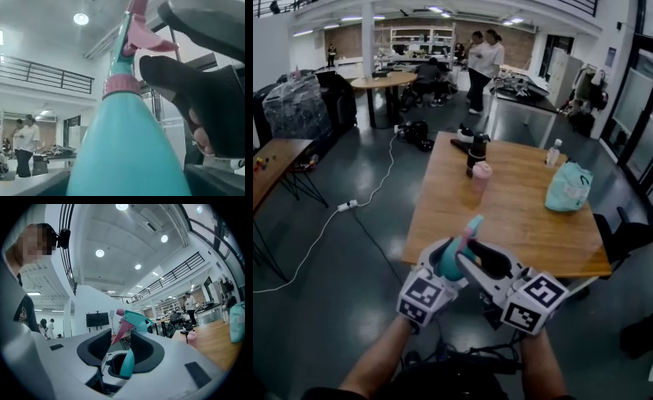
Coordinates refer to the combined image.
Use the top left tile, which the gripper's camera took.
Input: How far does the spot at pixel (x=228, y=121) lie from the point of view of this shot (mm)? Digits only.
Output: 81
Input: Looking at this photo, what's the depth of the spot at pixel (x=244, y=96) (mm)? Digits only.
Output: 77
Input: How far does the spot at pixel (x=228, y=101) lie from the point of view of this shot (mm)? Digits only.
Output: 84
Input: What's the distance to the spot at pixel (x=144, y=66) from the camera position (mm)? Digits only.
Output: 107
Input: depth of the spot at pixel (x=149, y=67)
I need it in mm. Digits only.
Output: 106
